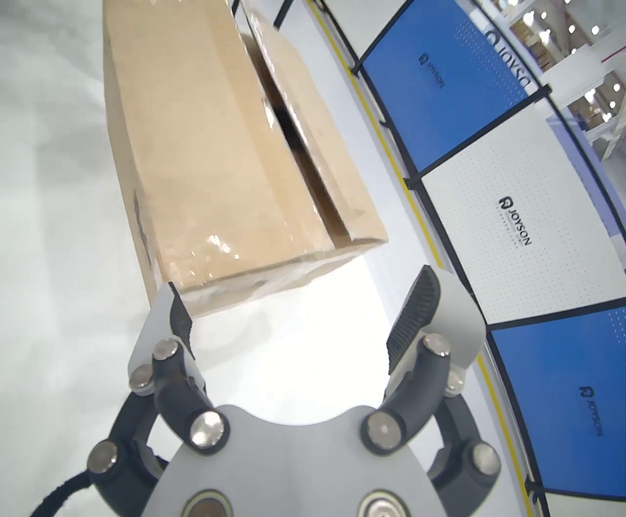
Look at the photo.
How much farther than the spot at pixel (516, 175) is the spot at pixel (335, 65) from the camera (m)? No need to be exact. 0.6 m
How much farther than the spot at pixel (236, 310) is the spot at pixel (445, 104) from the camera (m)? No need to be exact. 1.6 m
How much farther than the spot at pixel (361, 367) is the spot at pixel (508, 95) from the camera (m)? No need to be exact. 1.2 m
